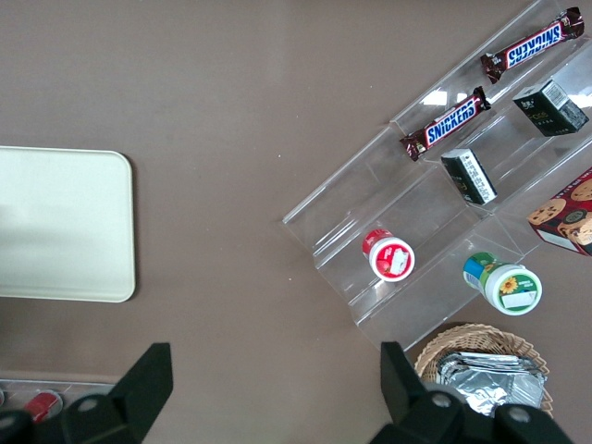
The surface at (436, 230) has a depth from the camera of 0.607 m.
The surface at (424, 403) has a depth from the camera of 0.099 m.
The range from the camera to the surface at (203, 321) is 0.649 m.
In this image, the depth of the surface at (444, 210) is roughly 0.604 m.
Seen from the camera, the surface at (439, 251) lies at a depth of 0.604 m.
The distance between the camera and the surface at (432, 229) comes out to 0.607 m.
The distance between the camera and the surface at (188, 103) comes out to 0.587 m.
